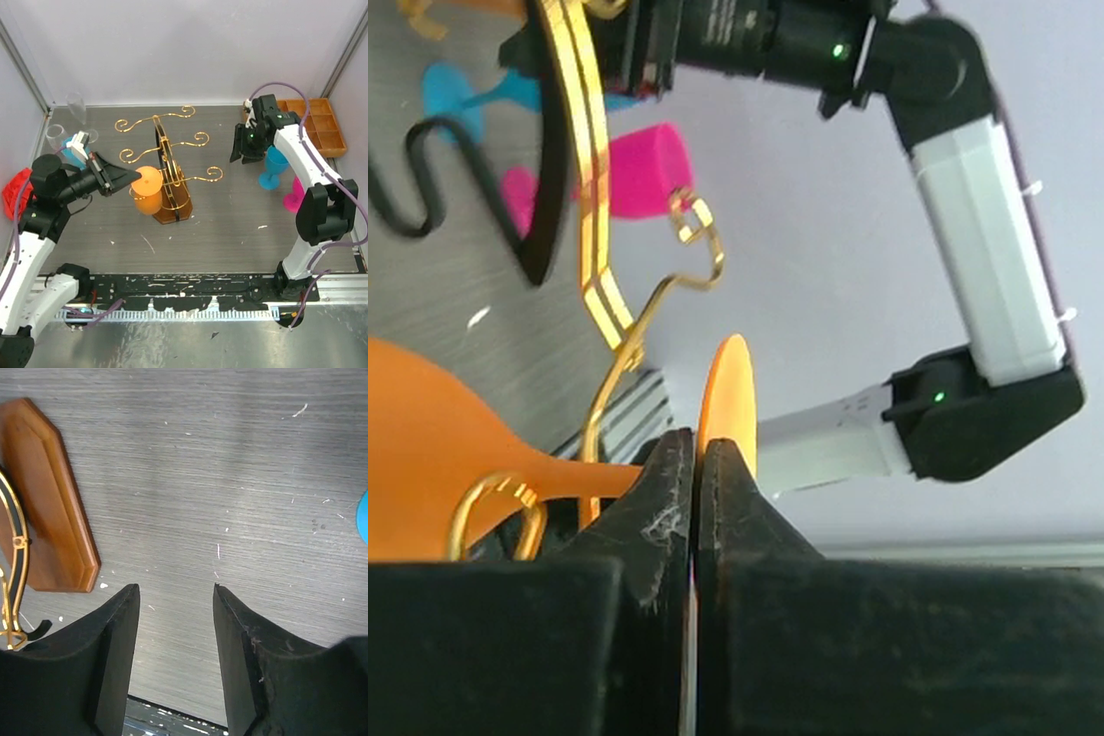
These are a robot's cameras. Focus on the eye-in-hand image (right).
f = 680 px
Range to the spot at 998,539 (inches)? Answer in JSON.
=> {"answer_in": 34.9}
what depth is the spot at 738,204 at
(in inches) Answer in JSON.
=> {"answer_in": 33.1}
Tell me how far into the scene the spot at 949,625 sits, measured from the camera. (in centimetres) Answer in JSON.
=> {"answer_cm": 3.3}
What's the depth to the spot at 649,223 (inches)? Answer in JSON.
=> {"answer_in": 34.5}
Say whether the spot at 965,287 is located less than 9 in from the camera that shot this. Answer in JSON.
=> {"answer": false}
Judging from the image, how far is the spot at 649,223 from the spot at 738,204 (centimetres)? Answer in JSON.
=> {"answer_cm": 12.1}
